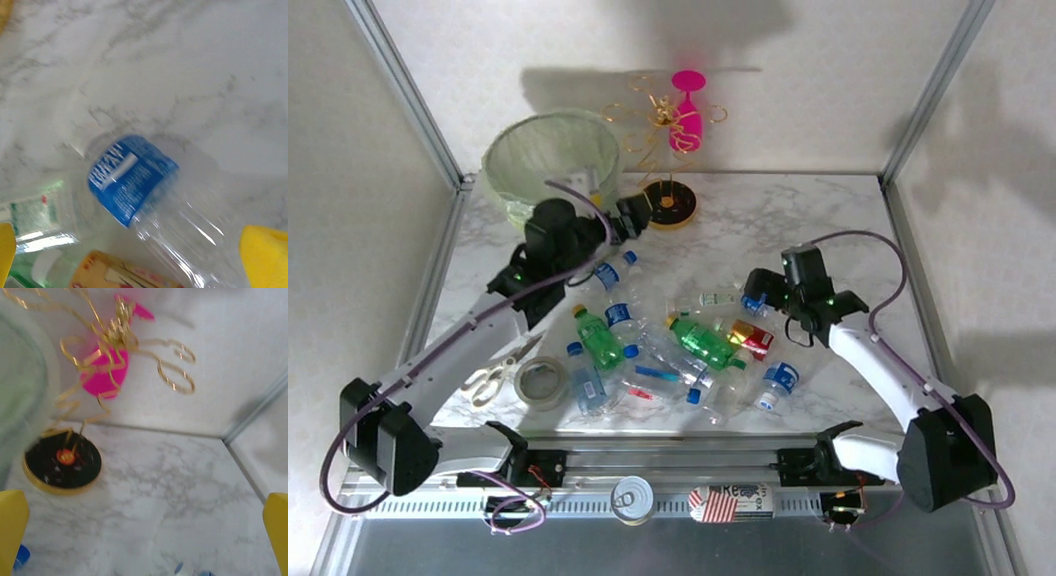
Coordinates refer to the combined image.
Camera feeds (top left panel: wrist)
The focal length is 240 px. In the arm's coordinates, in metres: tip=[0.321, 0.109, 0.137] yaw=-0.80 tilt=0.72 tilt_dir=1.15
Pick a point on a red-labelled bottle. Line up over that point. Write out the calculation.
Red-labelled bottle: at (114, 273)
Spot straight below the gripper: (172, 217)
Error right in the image ≈ -0.039 m
Error up in the image ≈ -0.039 m
Image right, in the arm's axes = (cos(yaw), sin(yaw)) = (cos(-0.80), sin(-0.80)) = (0.697, -0.717)
Image up, in the arm's axes = (-sin(yaw), cos(yaw)) = (0.717, 0.697)
Move = error right · image right + error up · image up = -0.039 · (0.697, -0.717) + (-0.039) · (0.717, 0.697) = (-0.055, 0.001) m
Target = tip + move = (0.321, 0.109) + (-0.055, 0.001) = (0.266, 0.110) m
Distance to move = √((-0.055)² + 0.001²) = 0.055 m
Already lined up (within 0.02 m)? 0.055 ≥ 0.02, so no
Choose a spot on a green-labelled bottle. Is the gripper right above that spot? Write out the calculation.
Green-labelled bottle: at (24, 216)
Spot straight below the gripper: (172, 217)
Error right in the image ≈ -0.108 m
Error up in the image ≈ 0.003 m
Image right, in the arm's axes = (cos(yaw), sin(yaw)) = (cos(-0.80), sin(-0.80)) = (0.697, -0.717)
Image up, in the arm's axes = (-sin(yaw), cos(yaw)) = (0.717, 0.697)
Move = error right · image right + error up · image up = -0.108 · (0.697, -0.717) + 0.003 · (0.717, 0.697) = (-0.073, 0.080) m
Target = tip + move = (0.321, 0.109) + (-0.073, 0.080) = (0.248, 0.189) m
Distance to move = √((-0.073)² + 0.080²) = 0.108 m
Lined up (within 0.02 m)? 0.108 ≥ 0.02, so no
